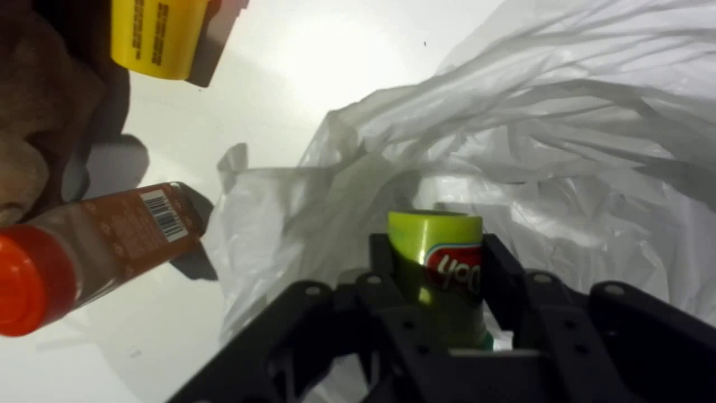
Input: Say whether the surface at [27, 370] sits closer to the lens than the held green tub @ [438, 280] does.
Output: No.
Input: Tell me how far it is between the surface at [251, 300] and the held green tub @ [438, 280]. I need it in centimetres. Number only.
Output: 6.5
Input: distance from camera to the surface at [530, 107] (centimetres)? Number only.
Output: 18.0
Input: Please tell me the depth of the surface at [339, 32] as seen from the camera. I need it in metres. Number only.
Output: 0.215
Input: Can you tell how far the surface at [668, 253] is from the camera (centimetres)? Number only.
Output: 20.2
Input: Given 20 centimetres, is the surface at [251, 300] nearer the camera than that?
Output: Yes.
